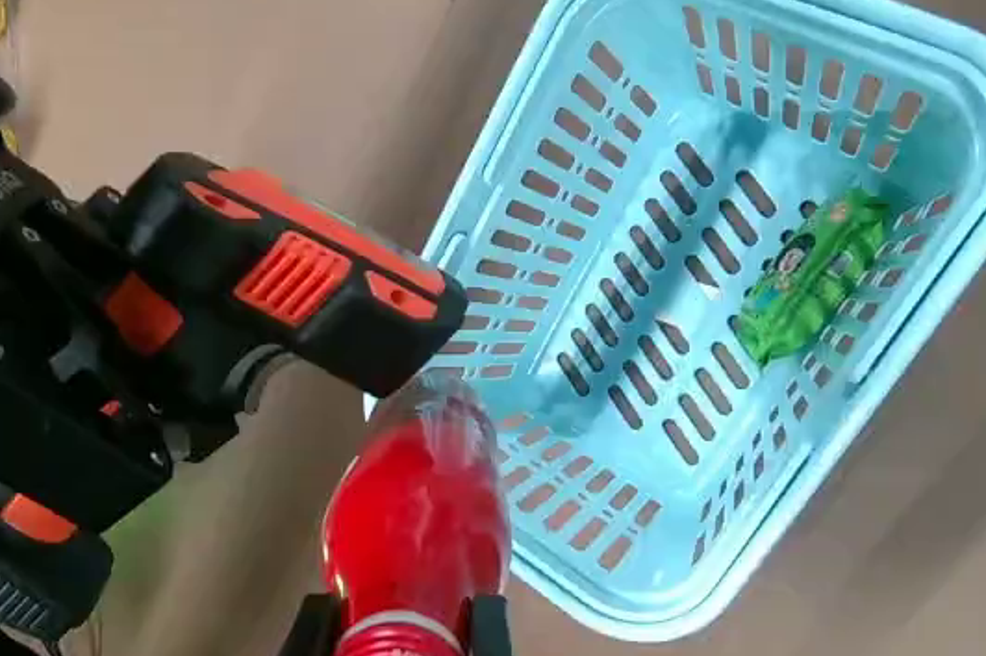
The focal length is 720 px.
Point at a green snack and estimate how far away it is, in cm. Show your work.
Position in the image: (825, 258)
Opposite edges: (751, 356), (872, 197)
Apparent span = sqrt((872 - 751)**2 + (356 - 197)**2) = 200 px
Physical span ~ 11.6 cm
Distance from the camera = focal length * physical span / apparent span = 720 * 11.6 / 200 = 41.8 cm
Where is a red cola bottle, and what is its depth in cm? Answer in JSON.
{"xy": [417, 532], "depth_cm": 15.9}
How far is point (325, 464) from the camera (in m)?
0.678
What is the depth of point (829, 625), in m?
0.489
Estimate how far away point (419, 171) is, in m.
0.610
